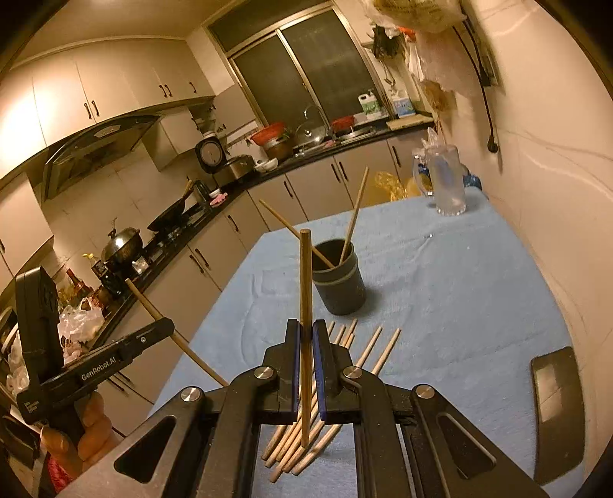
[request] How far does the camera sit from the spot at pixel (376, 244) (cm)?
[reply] 49.3
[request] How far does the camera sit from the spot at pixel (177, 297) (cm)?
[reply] 106.8
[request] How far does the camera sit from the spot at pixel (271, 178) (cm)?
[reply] 162.9
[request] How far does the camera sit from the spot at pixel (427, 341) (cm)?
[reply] 27.0
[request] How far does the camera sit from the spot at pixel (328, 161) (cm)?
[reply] 144.5
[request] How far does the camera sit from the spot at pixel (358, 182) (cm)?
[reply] 148.0
